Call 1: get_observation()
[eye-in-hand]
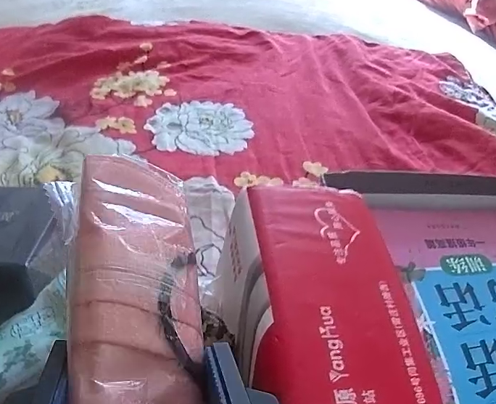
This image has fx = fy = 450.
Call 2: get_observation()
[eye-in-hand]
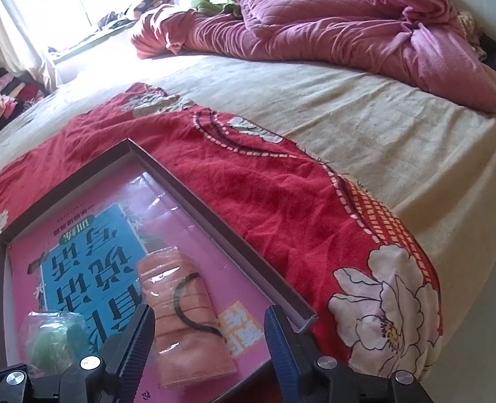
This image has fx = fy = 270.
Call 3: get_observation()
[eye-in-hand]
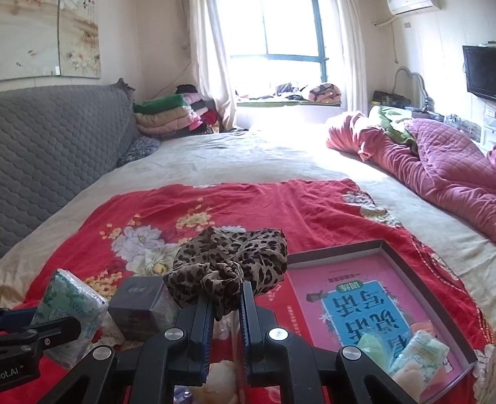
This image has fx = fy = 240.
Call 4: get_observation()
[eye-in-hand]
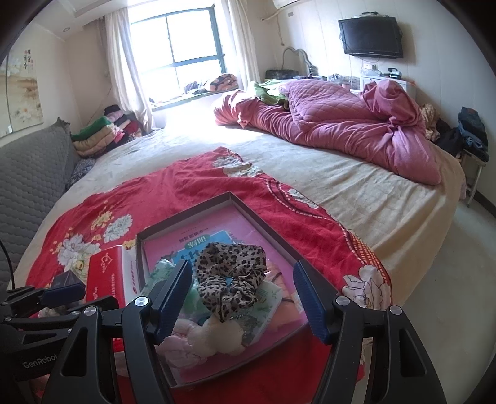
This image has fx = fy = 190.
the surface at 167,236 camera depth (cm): 36.7
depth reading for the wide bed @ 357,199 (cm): 37.1
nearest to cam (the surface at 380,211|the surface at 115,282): surface at 115,282
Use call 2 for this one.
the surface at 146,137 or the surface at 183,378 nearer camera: surface at 183,378
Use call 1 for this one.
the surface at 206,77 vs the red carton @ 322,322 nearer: red carton @ 322,322
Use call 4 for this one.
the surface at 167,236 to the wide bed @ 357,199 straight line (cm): 41.4
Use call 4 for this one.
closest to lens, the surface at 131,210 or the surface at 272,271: surface at 272,271
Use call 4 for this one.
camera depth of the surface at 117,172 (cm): 85.0
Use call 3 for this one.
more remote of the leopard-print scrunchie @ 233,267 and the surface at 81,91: surface at 81,91
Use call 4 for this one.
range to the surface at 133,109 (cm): 200.6
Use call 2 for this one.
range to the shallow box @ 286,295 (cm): 14.3
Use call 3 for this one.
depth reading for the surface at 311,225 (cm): 52.5
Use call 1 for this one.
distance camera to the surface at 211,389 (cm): 10.2
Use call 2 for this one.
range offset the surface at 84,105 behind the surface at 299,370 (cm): 60.2
